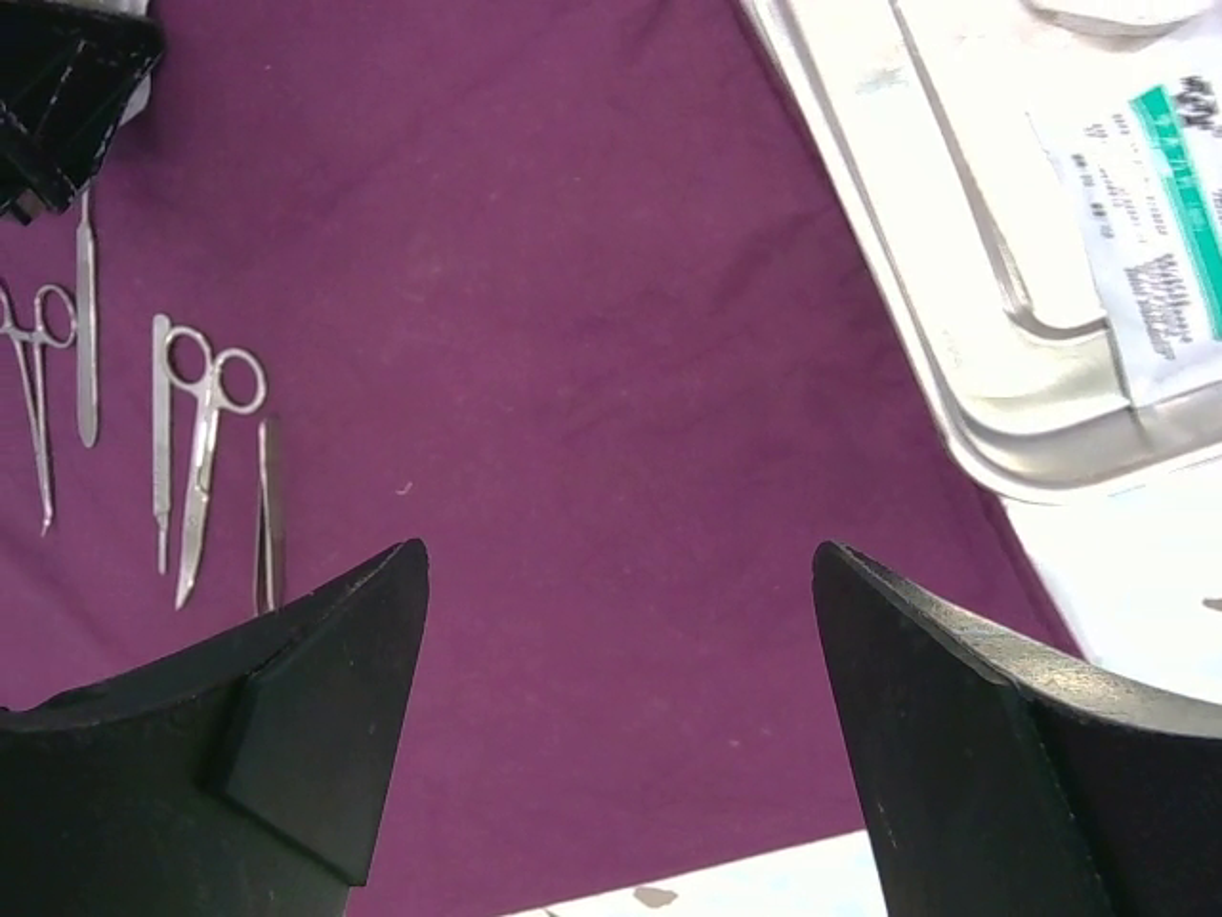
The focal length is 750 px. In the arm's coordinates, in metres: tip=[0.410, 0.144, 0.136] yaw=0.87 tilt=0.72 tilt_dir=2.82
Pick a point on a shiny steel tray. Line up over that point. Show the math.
Shiny steel tray: at (995, 306)
Going straight down, the gripper lands at: (728, 451)
Offset right in the picture ≈ 0.081 m
Offset up in the picture ≈ 0.050 m
Picture right, in the arm's axes = (cos(yaw), sin(yaw)) = (cos(0.87), sin(0.87)) = (0.645, 0.764)
Picture up, in the arm's axes = (-sin(yaw), cos(yaw)) = (-0.764, 0.645)
Move = offset right · picture right + offset up · picture up = 0.081 · (0.645, 0.764) + 0.050 · (-0.764, 0.645) = (0.014, 0.094) m
New position = tip + move = (0.410, 0.144) + (0.014, 0.094) = (0.424, 0.238) m
Distance to move = √(0.014² + 0.094²) = 0.095 m
Lined up to begin with (within 0.02 m)? 0.095 ≥ 0.02, so no
